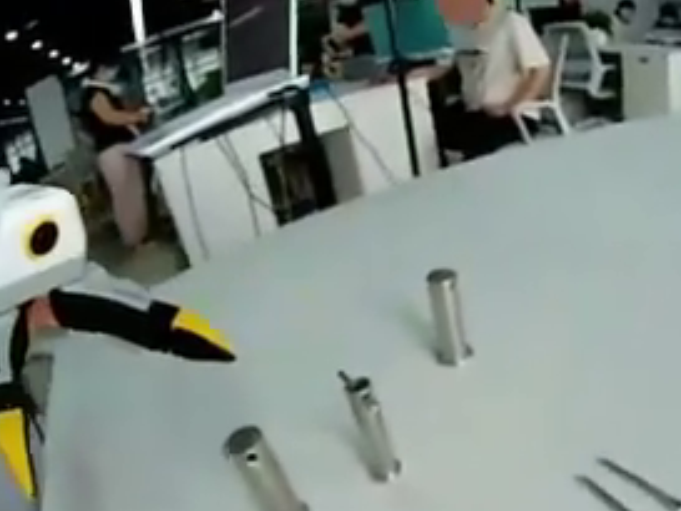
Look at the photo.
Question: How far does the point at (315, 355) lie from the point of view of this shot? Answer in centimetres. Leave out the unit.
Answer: 40.1

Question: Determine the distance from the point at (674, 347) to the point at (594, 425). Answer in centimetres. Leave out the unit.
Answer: 9.7

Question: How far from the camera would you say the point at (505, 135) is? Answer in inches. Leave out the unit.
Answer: 88.6

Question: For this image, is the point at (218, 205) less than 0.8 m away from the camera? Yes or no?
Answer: no

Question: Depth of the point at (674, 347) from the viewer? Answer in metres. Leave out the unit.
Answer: 0.298

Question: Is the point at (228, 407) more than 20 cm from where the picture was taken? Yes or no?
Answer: yes

